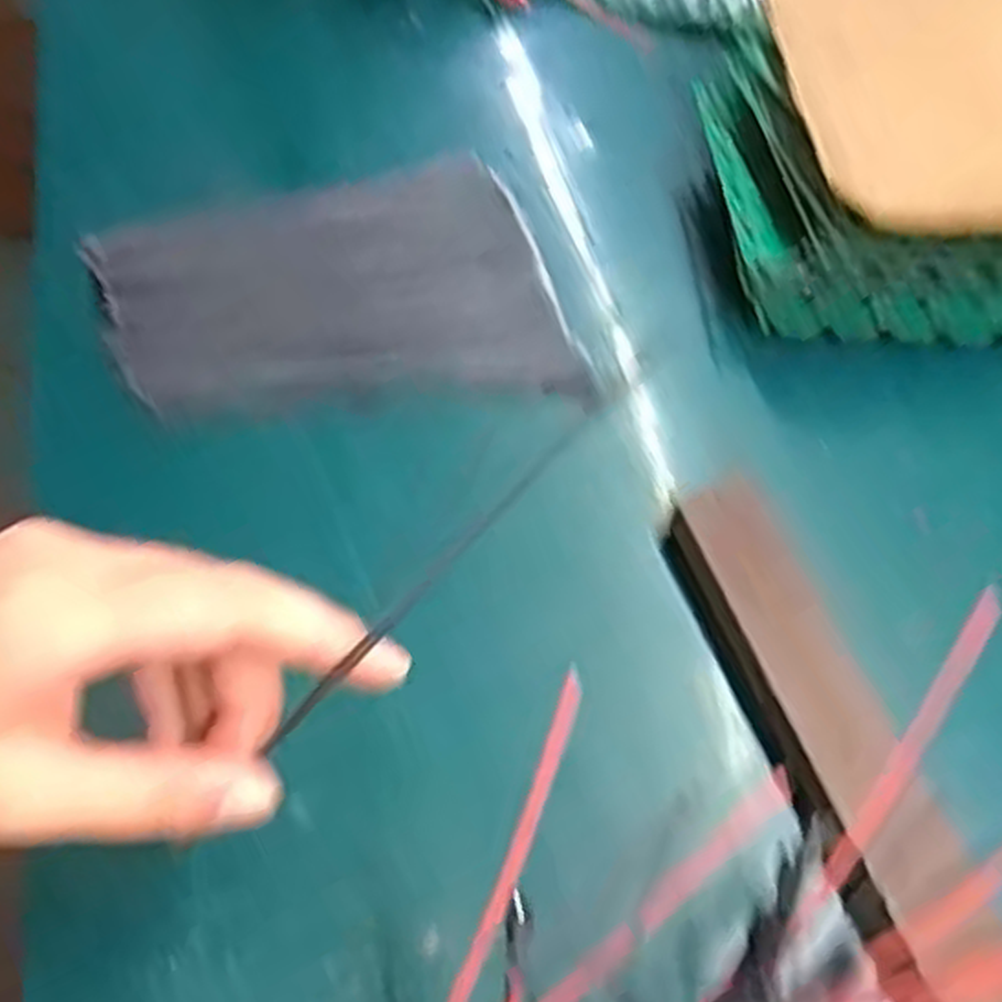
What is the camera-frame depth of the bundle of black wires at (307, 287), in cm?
42.3
